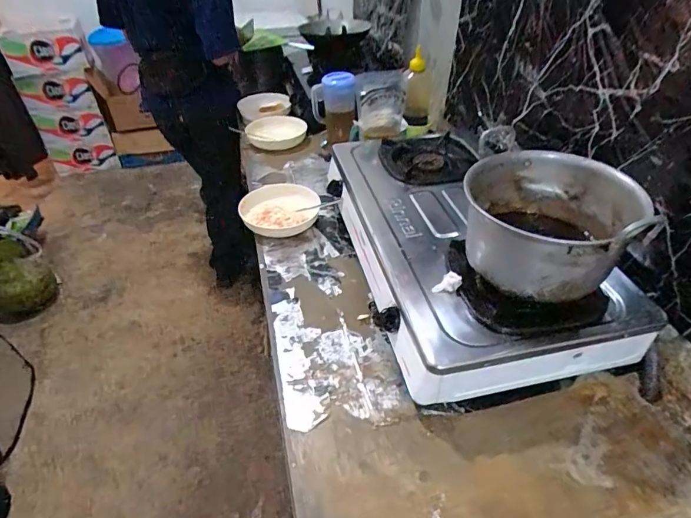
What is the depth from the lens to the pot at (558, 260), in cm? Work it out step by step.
Edges: (466, 220), (665, 220)
True size across the line of sight: about 28.7 cm
Size in the image = 665 - 466 = 199 px
Focal length: about 440 px
Depth = focal length * true size / size in the image = 440 * 28.7 / 199 = 63.5 cm
